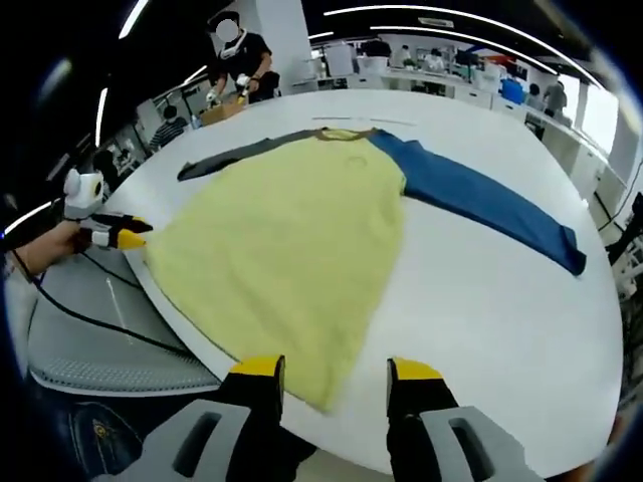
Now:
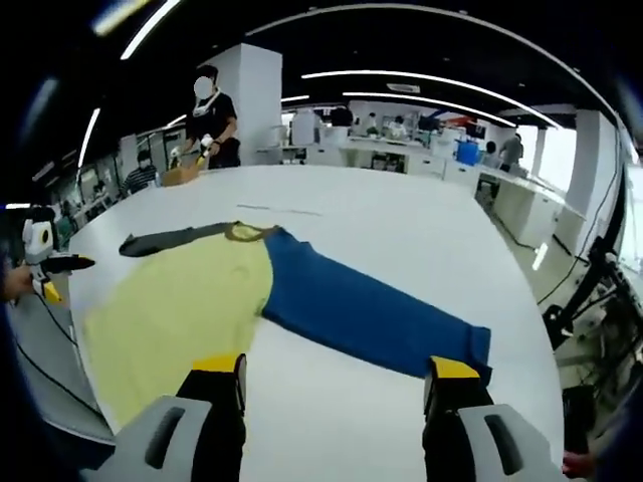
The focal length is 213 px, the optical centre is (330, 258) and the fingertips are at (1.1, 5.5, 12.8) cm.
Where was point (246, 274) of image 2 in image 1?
[364, 163]
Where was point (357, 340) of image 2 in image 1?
[495, 218]
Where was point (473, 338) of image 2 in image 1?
[566, 234]
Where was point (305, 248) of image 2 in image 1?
[413, 146]
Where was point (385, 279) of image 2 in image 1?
[491, 177]
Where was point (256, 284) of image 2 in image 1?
[383, 169]
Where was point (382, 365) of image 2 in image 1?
[518, 240]
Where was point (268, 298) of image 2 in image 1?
[406, 181]
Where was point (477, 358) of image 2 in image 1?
[573, 247]
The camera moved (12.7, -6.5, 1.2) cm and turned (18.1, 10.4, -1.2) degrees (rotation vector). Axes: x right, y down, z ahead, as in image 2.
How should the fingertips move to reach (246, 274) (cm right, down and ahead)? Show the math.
Match in image 1: (364, 163)
Lens distortion: too large to triangulate
Depth by eye: about 30.8 cm
Right of the camera: about -12.9 cm
Down from the camera: about 2.4 cm
Offset = (right, down, depth) - fingertips = (-12.9, 2.4, 30.8) - (1.1, 5.5, 12.8) = (-14.0, -3.1, 18.0) cm
Would closing now pinch that exact spot? no
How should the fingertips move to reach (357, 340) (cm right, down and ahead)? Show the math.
Match in image 1: (495, 218)
Lens distortion: too large to triangulate
Depth by eye: about 21.7 cm
Right of the camera: about 2.8 cm
Down from the camera: about 8.9 cm
Offset = (right, down, depth) - fingertips = (2.8, 8.9, 21.7) - (1.1, 5.5, 12.8) = (1.7, 3.4, 8.9) cm
Would closing now pinch that exact spot? no
